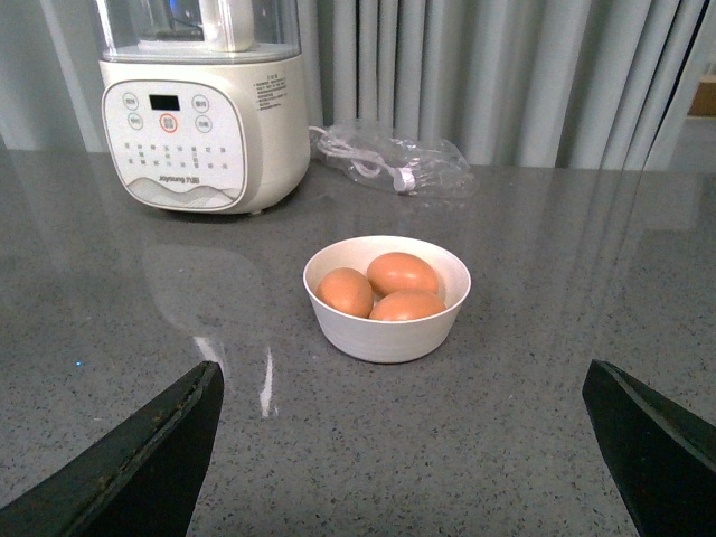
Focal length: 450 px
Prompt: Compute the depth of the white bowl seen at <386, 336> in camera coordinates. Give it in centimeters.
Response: 28.3 centimeters.

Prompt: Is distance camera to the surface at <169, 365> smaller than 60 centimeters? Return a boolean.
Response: True

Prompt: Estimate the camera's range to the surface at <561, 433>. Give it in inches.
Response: 10.2 inches.

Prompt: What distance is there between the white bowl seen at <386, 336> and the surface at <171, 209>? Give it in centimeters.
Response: 32.3 centimeters.

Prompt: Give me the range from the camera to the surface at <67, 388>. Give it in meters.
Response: 0.286 meters.

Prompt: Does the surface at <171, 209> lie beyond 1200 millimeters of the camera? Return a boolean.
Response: False

